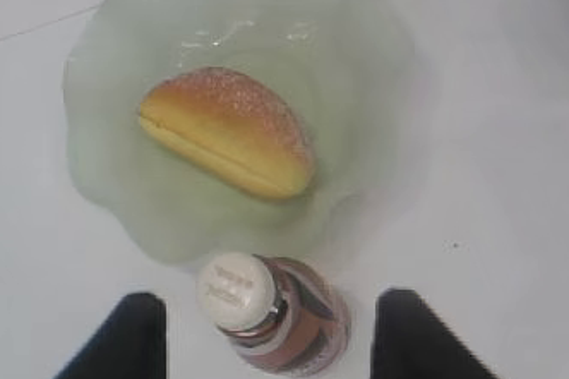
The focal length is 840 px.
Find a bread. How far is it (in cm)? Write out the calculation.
Location: (209, 114)
Endpoints: (159, 85), (313, 171)
Size in pixels = √((313 - 159)² + (171 - 85)²) = 176 px
Real size ≈ 10.6 cm
Depth = focal length × real size / size in pixels = 840 × 10.6 / 176 = 50.6 cm
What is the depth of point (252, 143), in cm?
48.2
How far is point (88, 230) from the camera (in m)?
0.56
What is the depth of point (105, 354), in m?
0.10
